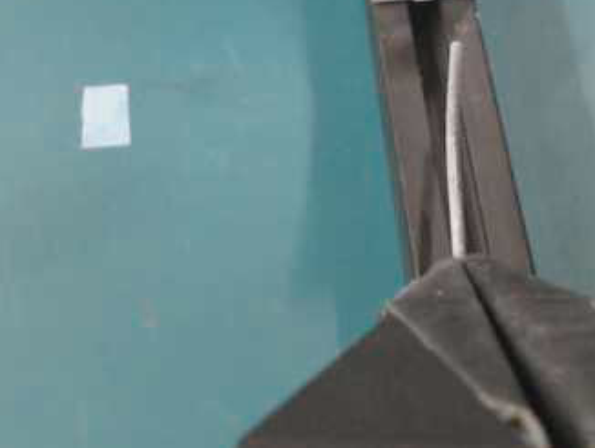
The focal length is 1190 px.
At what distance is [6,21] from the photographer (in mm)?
287

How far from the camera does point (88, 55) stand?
278 millimetres

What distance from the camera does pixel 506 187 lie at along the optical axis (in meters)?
0.202

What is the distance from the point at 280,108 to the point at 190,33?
0.033 meters

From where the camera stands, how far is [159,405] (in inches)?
8.82

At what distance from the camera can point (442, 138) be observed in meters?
0.211

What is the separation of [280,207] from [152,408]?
0.052 metres

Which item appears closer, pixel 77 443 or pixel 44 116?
pixel 77 443

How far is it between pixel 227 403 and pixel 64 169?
2.72 inches

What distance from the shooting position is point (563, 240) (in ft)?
0.784

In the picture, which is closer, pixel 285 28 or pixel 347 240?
pixel 347 240

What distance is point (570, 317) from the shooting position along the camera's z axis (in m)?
0.118

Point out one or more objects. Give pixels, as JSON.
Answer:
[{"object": "wire", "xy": [453, 149]}]

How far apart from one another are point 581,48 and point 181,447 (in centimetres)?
12.9

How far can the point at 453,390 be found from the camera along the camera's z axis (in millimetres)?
98

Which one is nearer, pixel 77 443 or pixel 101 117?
pixel 77 443

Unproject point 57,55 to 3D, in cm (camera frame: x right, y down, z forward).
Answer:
(-5.6, -3.9, 27.9)

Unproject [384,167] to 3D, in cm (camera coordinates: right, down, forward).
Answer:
(1.9, -1.2, 25.3)
